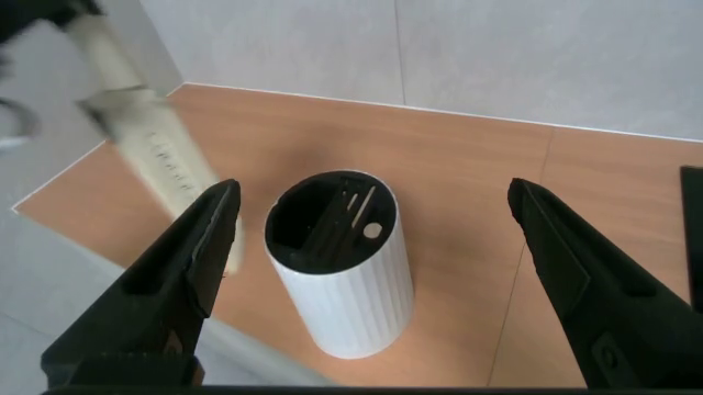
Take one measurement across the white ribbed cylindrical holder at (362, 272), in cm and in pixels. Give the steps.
Real span ≈ 13.4 cm
Edge pixels: (297, 307), (405, 250)
Span in pixels = √((405 - 297)² + (307 - 250)²) = 122 px
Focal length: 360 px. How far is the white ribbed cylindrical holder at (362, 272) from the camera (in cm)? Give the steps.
Distance = focal length · real span / span in pixels = 360 · 13.4 / 122 = 39.5 cm
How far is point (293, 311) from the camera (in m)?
0.540
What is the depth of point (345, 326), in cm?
39.7
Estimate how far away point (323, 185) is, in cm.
42.7
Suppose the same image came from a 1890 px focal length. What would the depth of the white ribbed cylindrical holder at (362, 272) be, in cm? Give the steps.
Distance = focal length · real span / span in pixels = 1890 · 13.4 / 122 = 207.6 cm
